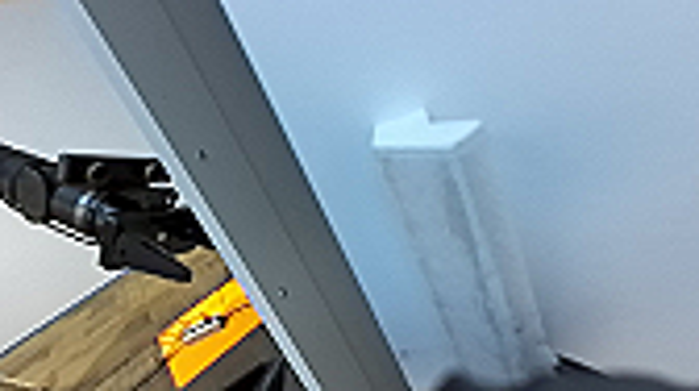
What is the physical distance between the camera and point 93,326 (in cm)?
254.6

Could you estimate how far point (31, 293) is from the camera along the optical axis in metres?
1.715

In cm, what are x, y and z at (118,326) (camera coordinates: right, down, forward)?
(-146.4, 84.5, 239.4)

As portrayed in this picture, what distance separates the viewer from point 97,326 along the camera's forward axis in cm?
251.4

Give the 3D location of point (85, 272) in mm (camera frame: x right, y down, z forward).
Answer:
(-1300, 376, 1848)

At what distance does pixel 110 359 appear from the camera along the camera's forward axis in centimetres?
208.9

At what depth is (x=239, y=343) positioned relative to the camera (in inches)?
70.69

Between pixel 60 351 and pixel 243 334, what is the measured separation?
1.527 m

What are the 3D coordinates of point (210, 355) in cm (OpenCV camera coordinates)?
(-63.9, 77.3, 178.7)

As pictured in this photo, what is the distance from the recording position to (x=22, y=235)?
169.0cm

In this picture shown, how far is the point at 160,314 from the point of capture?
2.319 meters

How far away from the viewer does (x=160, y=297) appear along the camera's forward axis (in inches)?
99.40

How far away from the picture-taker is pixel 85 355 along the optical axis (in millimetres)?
2233
